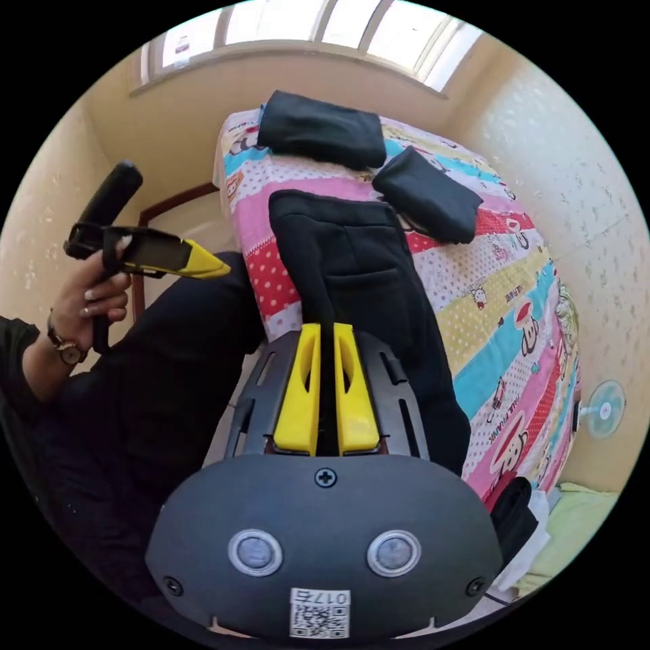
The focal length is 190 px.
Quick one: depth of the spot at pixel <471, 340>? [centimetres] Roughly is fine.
Around 31 centimetres.

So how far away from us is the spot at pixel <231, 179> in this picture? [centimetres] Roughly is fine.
Approximately 28 centimetres.

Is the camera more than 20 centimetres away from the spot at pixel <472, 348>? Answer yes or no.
Yes

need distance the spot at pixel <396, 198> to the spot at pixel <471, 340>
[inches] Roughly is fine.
Just about 13 inches.

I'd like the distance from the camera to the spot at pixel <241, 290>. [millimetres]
266 millimetres.

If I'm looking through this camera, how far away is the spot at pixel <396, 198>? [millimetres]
Approximately 303 millimetres.

